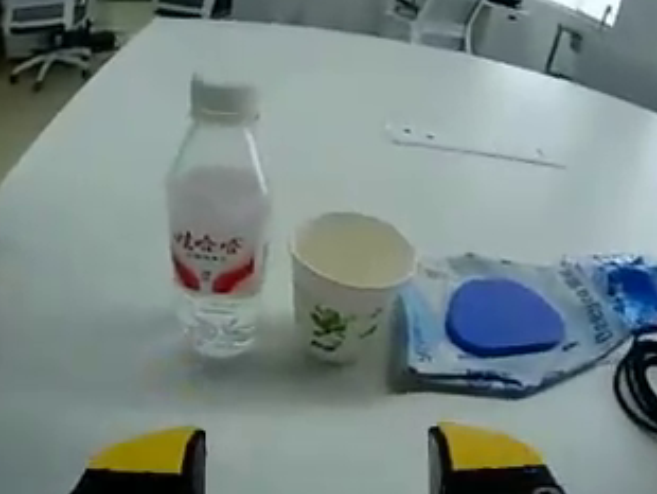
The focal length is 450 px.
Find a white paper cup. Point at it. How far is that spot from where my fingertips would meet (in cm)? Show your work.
Where the fingertips would meet: at (308, 408), depth ≈ 12.4 cm
White paper cup: at (350, 259), depth ≈ 26.2 cm
Forward = object depth - fingertip depth = 26.2 - 12.4 = 13.8 cm
Right of the fingertips ≈ 2.2 cm
Down from the fingertips ≈ -3.7 cm
Total distance = √(forward² + right² + down²) = √(13.8² + 2.2² + (-3.7)²) = 14.5 cm
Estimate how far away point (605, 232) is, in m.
0.481
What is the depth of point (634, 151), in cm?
78.5
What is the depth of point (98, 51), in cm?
282.3
